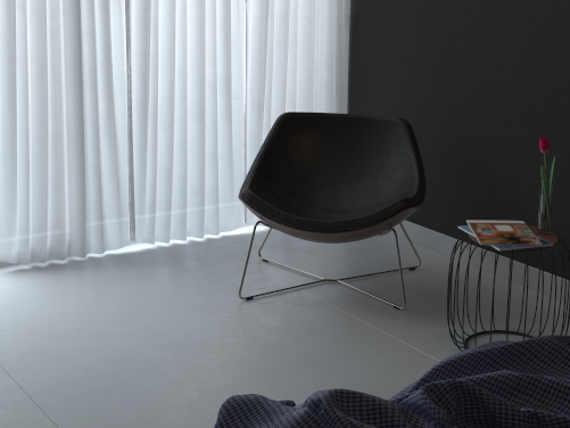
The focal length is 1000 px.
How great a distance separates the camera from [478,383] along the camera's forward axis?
6.42 feet

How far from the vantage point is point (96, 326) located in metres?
3.92

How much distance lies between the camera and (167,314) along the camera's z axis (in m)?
4.03

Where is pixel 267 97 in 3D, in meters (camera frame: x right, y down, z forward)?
(-0.08, -0.59, 5.05)

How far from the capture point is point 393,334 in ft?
12.6

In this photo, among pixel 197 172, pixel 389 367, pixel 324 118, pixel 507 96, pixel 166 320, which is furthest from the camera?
pixel 197 172

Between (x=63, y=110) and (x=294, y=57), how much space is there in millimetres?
1209

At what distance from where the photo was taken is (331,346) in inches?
146

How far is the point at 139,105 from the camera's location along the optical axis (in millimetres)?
4699

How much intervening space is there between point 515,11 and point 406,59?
0.78m

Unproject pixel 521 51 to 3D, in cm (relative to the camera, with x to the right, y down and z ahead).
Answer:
(101, -69, 420)

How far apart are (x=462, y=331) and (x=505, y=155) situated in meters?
1.11

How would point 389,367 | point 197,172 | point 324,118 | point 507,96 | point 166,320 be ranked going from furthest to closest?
point 197,172 → point 324,118 → point 507,96 → point 166,320 → point 389,367

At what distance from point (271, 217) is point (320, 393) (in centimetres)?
224

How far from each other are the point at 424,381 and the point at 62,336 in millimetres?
2088

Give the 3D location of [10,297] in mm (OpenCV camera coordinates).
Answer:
(-1106, 336, 4224)

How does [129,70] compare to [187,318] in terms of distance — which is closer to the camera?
[187,318]

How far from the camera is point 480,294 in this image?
4272 mm

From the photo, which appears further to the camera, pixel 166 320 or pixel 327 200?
pixel 327 200

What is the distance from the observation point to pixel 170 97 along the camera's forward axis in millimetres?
4748

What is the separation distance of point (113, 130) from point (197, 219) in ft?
2.13

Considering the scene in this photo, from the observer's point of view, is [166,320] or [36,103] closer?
[166,320]

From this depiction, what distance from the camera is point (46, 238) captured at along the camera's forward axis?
181 inches
